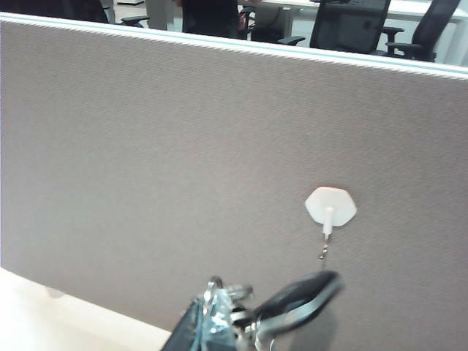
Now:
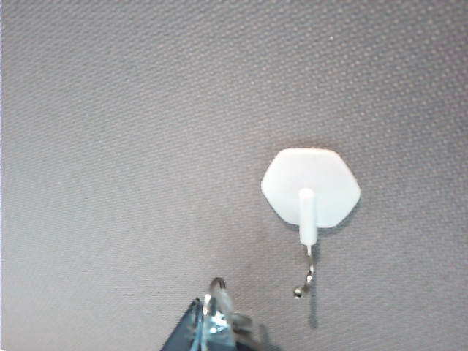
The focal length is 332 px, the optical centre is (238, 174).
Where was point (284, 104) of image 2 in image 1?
[323, 166]
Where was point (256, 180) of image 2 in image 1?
[302, 199]
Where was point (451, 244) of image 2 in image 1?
[398, 237]
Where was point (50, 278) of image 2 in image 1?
[145, 245]
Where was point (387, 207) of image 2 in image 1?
[368, 218]
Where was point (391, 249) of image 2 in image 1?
[369, 238]
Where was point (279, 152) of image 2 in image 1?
[317, 188]
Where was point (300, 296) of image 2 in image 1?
[317, 260]
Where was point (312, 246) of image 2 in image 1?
[328, 235]
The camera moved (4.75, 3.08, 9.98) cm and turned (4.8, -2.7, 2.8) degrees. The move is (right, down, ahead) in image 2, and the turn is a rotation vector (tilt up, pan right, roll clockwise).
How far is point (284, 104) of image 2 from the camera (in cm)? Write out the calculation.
In image 1: (323, 166)
Lens distortion: small
With the camera's turn undone = (323, 166) rotated by (-4.8, 2.7, -2.8) degrees = (340, 189)
Shift in y = 189 - 104 = 85 px
Pixels from centre = 189 - 174 = 15 px
Depth = (focal length × move down - pixels from centre × move ahead) / shift = (332 × 3.08 - 15 × 9.98) / 85 = (1022.56 - 149.7) / 85 = 872.86 / 85 = 10.3 cm
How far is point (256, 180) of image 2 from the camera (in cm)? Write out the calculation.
In image 1: (302, 199)
Lens distortion: small
With the camera's turn undone = (302, 199) rotated by (-4.8, 2.7, -2.8) degrees = (321, 224)
Shift in x = 321 - 256 = 65 px
Pixels from centre = 321 - 238 = 83 px
Depth = (focal length × move right - pixels from centre × move ahead) / shift = (332 × 4.75 - 83 × 9.98) / 65 = (1577 - 828.34) / 65 = 748.66 / 65 = 11.5 cm
